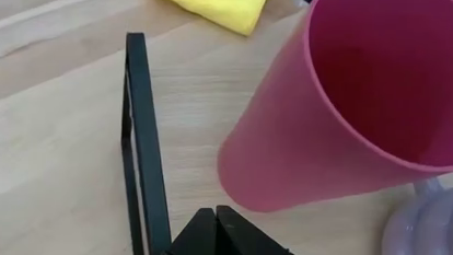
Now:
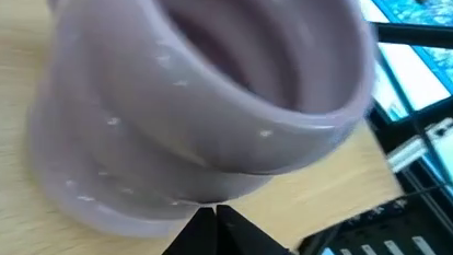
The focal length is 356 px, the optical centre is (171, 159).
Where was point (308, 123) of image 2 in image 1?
out of view
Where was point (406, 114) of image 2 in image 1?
out of view
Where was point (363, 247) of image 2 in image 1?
out of view
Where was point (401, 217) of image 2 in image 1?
out of view
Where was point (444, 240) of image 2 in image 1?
out of view
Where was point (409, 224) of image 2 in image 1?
out of view
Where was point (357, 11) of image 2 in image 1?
out of view
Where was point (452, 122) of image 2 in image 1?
out of view
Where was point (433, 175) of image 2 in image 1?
out of view
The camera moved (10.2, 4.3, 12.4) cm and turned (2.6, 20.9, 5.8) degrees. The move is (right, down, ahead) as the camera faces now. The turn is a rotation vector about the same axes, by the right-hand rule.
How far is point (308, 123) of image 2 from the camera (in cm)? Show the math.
In image 1: out of view, so can't triangulate
Depth: about 7.4 cm
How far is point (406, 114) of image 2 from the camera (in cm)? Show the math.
In image 1: out of view, so can't triangulate
Depth: about 48.4 cm
